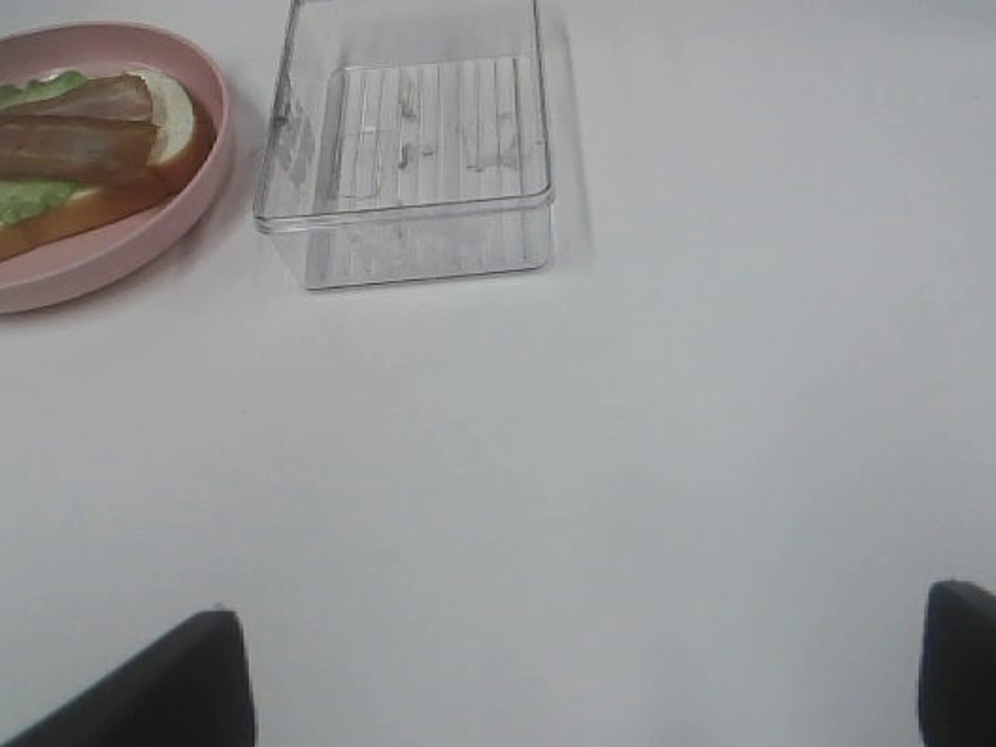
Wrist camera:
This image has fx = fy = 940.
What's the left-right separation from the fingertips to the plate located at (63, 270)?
Approximately 8.8 in to the left.
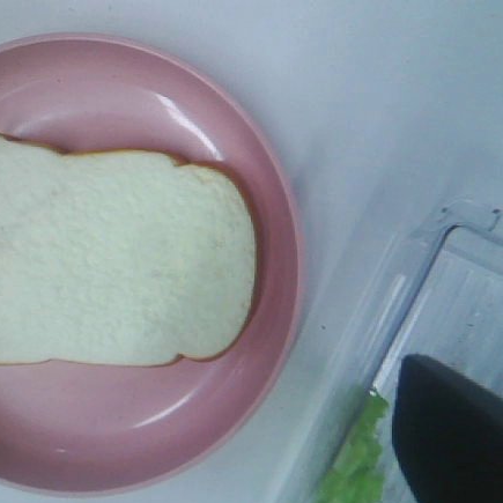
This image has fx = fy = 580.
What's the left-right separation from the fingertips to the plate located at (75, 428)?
Approximately 1.9 in to the left.
